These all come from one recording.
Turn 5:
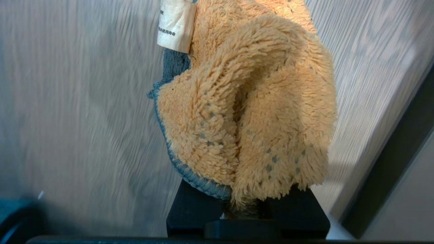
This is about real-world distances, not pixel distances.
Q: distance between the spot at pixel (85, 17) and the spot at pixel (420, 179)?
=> 52.2 centimetres
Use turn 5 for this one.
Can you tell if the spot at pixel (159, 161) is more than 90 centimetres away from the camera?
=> no
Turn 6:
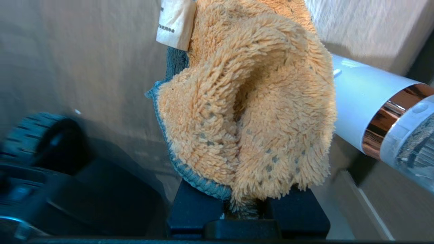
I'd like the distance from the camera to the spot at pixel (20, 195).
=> 28.4 centimetres
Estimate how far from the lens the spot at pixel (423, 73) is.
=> 33.4 centimetres
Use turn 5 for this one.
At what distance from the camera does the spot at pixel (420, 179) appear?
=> 28.9 centimetres
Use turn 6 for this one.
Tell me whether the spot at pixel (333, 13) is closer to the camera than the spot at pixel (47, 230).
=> no
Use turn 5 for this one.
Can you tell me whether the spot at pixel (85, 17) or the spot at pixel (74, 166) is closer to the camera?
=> the spot at pixel (85, 17)
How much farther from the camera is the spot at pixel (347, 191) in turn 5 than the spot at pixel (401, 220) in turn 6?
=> 8.6 centimetres
